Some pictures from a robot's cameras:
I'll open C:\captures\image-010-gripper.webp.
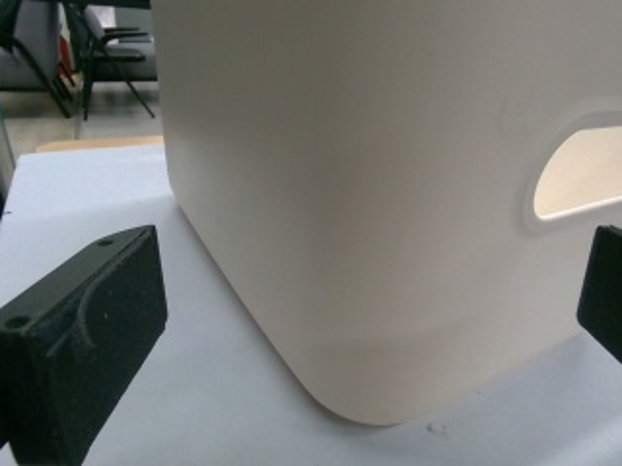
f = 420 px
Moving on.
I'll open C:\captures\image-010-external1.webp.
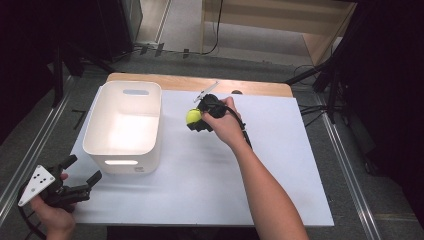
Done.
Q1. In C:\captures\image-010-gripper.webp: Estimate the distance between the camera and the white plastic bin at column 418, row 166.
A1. The camera is separated from the white plastic bin at column 418, row 166 by 108 mm.

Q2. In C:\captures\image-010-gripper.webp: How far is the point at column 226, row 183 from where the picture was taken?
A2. The point at column 226, row 183 appears at a camera distance of 196 mm.

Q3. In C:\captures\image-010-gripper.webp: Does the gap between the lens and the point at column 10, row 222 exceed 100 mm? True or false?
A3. true

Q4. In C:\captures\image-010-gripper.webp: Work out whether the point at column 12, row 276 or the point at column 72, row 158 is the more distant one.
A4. Of the point at column 12, row 276 and the point at column 72, row 158, the more remote from the camera is the point at column 72, row 158.

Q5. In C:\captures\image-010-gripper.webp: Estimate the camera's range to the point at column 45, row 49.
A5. The distance between the camera and the point at column 45, row 49 comes out to 2311 mm.

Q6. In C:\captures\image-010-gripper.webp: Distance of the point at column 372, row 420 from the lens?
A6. From the lens, the point at column 372, row 420 is about 164 mm away.

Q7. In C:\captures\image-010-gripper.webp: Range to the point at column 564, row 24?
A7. The depth of the point at column 564, row 24 is 103 mm.

